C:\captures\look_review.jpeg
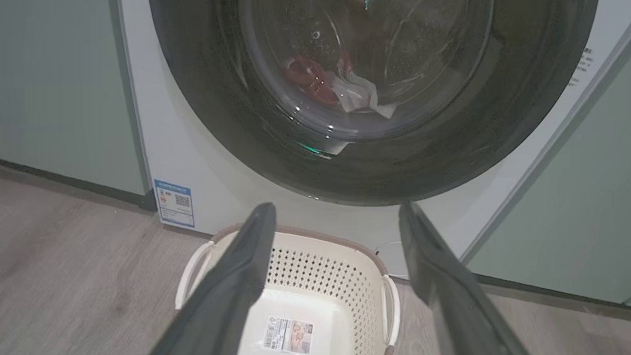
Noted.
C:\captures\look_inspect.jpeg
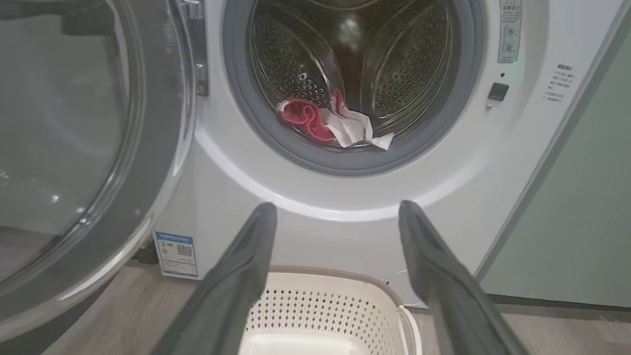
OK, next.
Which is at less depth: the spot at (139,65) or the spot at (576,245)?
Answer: the spot at (139,65)
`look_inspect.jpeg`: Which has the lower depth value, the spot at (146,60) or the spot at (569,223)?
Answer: the spot at (146,60)
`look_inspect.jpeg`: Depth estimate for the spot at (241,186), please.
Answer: approx. 20.4 in
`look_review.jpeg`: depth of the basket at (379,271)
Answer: approx. 20.7 in
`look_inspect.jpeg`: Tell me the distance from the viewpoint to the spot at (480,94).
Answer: approx. 16.7 in
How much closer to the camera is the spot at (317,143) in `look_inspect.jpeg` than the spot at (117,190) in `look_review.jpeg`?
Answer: 5.6 in
